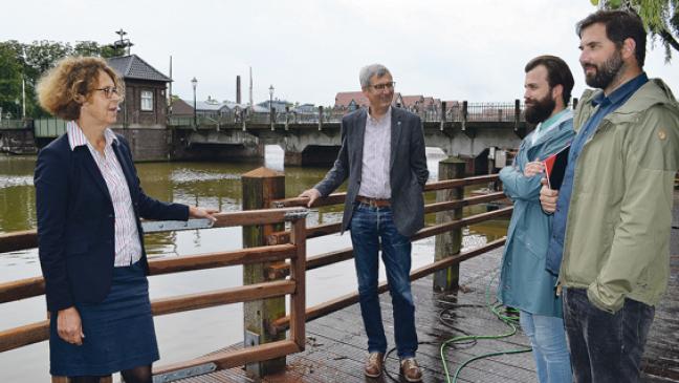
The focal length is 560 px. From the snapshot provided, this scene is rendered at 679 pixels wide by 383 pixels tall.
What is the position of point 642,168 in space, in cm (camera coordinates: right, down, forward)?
(99, -8, 182)

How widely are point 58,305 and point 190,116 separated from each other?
45780mm

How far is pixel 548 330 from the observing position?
2.59 meters

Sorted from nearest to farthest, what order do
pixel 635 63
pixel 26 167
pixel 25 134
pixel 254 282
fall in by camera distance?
pixel 635 63
pixel 254 282
pixel 26 167
pixel 25 134

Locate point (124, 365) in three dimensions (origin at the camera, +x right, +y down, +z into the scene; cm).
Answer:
(-84, 68, 218)

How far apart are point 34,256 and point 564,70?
11.8 m

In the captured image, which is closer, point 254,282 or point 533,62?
point 533,62

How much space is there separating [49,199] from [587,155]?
195cm

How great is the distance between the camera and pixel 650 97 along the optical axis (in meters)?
1.88

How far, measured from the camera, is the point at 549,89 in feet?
8.55

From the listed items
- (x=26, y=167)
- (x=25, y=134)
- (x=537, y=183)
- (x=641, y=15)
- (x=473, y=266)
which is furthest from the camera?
(x=25, y=134)

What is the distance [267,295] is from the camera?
11.2ft

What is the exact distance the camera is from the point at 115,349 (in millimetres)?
2164

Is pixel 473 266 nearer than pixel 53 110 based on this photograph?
No

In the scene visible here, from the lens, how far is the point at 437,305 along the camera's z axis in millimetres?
5320

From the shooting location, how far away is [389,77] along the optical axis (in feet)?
11.0

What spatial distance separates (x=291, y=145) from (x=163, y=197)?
17776mm

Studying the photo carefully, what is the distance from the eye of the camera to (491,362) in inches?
156

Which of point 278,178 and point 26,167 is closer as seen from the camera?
point 278,178

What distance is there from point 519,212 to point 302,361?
2.02 metres

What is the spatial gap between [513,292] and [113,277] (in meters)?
1.79

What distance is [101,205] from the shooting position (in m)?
2.12

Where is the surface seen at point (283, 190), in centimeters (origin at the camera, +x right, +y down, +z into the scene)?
(-37, -1, 364)
